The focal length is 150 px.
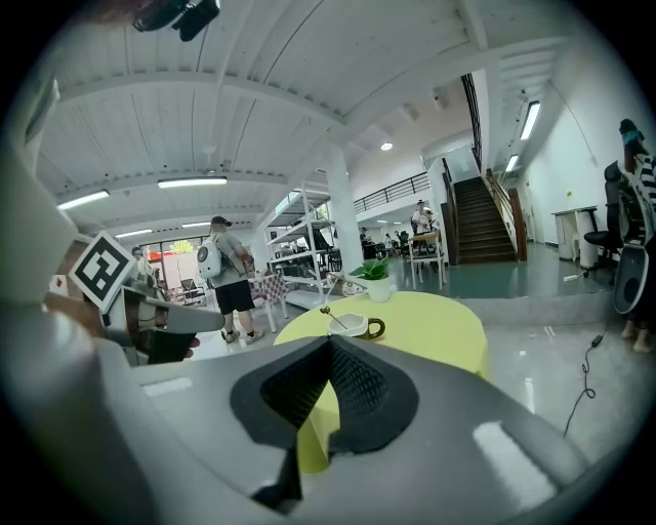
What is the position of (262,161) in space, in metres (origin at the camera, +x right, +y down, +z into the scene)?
(-1.240, -1.836, 2.451)

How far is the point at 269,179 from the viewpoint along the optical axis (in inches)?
115.71

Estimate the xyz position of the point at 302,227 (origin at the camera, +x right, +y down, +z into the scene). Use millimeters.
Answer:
(-392, -485, 2196)

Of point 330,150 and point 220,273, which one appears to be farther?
point 330,150

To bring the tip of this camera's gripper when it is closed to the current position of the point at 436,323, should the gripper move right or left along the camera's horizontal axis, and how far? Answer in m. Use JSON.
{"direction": "right", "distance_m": 0.288}

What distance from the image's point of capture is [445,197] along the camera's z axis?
10.104ft

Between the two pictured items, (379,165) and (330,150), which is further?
(379,165)

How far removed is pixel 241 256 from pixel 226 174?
198.7cm

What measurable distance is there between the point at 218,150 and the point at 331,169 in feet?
5.966

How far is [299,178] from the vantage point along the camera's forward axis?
9.539ft

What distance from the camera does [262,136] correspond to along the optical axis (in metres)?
1.840

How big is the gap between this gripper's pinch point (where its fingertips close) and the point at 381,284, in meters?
0.522

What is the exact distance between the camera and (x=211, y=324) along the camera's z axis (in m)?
0.147

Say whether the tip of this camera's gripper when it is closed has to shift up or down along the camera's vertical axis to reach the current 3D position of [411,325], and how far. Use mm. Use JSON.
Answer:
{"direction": "down", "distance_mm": 125}

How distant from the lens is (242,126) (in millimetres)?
1523

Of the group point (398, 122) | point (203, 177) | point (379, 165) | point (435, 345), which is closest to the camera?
point (435, 345)

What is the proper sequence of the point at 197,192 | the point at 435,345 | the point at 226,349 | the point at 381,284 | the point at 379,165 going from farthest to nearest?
1. the point at 379,165
2. the point at 197,192
3. the point at 226,349
4. the point at 381,284
5. the point at 435,345

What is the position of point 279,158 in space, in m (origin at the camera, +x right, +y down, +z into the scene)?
(-0.932, -1.885, 2.479)

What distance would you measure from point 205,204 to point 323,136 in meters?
3.594

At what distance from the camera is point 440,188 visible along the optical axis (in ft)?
9.179

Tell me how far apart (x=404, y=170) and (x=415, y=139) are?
1.346 metres

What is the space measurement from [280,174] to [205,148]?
175.8 cm

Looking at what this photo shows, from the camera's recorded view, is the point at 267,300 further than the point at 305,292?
No

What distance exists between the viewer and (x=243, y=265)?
1.696 meters

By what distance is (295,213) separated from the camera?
2.867m

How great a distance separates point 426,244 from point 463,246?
121.8 cm

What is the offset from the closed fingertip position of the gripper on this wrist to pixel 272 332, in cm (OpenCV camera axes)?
(-75.2, 89.8, 175.2)
